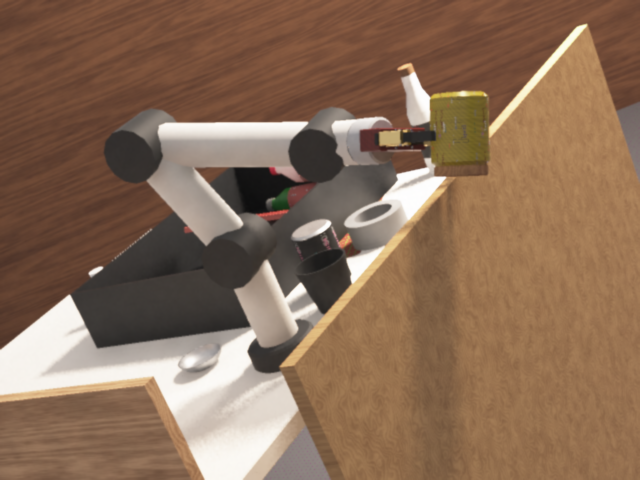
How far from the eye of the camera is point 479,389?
5.250 ft

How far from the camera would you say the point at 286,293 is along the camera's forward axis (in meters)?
2.080

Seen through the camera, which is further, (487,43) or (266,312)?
(487,43)

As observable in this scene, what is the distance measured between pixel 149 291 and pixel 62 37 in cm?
269.1

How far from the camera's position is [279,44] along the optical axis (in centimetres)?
457.7

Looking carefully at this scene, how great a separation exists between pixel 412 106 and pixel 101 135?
2554 millimetres

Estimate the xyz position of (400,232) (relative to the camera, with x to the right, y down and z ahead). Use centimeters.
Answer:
(10.5, -1.0, 152.0)

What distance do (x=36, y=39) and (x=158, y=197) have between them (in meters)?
0.784

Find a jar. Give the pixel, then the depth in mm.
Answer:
(460, 134), 1525 mm

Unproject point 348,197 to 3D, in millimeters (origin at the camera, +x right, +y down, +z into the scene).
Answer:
(56, -84, 2293)

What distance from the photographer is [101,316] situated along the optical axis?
2.181m

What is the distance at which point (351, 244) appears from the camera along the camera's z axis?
2203mm

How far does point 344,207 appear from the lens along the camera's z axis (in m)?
2.276

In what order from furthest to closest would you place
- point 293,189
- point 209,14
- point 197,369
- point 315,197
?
point 209,14 → point 293,189 → point 315,197 → point 197,369

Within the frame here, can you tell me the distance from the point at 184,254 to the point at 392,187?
46.2 cm

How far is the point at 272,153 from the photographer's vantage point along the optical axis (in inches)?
67.40

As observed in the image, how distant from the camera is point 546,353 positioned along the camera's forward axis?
5.895 feet

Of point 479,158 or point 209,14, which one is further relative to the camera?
point 209,14
